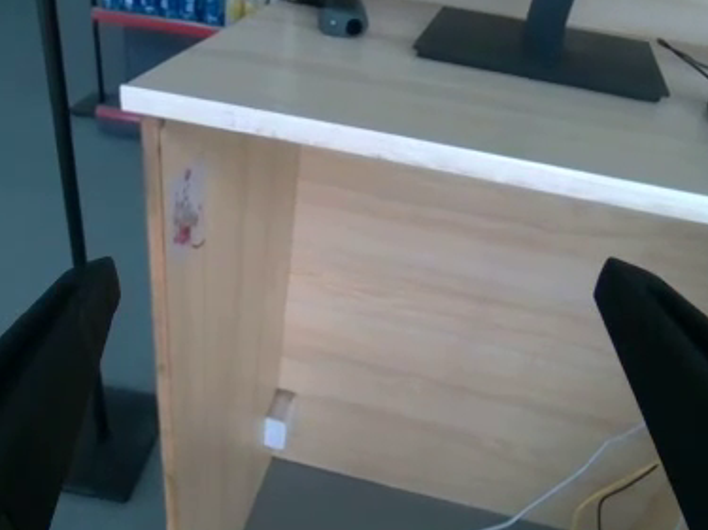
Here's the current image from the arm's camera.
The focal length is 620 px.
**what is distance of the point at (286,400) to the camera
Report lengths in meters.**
About 1.174 meters

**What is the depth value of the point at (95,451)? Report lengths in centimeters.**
About 128.1 centimeters

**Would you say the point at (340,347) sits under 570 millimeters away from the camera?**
No

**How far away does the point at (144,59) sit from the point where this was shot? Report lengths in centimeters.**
About 188.6 centimeters

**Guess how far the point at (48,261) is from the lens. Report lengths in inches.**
About 69.7 inches

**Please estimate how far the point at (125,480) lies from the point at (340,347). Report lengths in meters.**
About 0.563 meters

